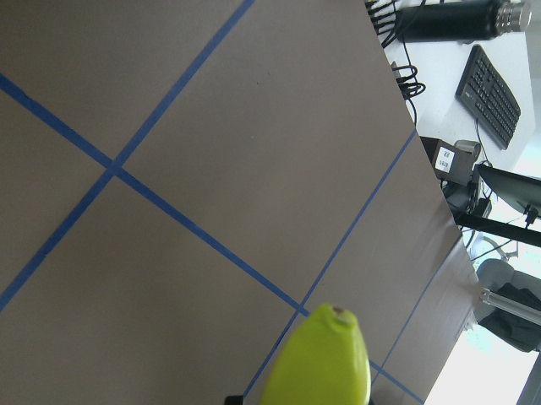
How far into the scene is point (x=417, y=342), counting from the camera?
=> 1015mm
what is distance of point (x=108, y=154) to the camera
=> 387mm
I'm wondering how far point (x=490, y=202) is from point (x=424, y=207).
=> 496mm
